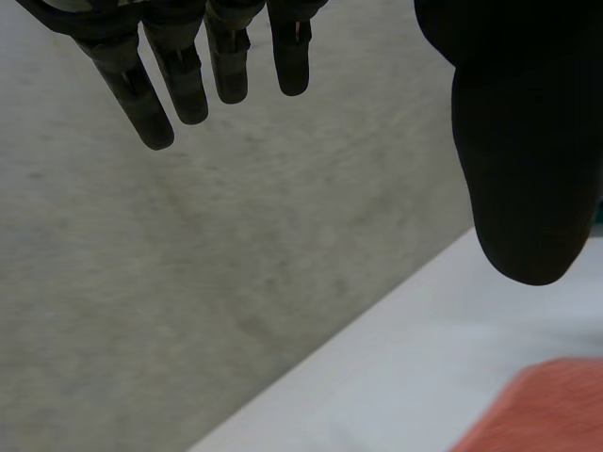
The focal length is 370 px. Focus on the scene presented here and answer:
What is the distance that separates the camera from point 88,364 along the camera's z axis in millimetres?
551

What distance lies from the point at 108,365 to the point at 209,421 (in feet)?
0.597

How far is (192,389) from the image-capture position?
0.596 metres

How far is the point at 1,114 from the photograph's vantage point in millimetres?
561

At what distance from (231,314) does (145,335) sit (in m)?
0.139

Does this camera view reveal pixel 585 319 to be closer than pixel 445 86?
Yes

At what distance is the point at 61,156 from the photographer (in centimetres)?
58.1

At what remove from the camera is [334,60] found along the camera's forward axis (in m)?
0.795

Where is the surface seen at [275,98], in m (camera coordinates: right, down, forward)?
(-0.053, -0.259, 0.731)

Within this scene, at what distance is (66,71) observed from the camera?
603mm

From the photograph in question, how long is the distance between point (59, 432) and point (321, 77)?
767 mm

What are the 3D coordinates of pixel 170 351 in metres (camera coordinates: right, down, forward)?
(-0.213, 0.198, 0.593)

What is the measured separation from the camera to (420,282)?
2.337 ft

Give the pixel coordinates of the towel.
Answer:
(542,410)

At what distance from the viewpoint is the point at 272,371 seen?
646 millimetres

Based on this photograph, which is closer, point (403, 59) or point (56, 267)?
point (56, 267)

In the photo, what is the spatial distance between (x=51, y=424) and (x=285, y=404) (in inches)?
13.22

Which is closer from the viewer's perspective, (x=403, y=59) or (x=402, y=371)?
(x=402, y=371)
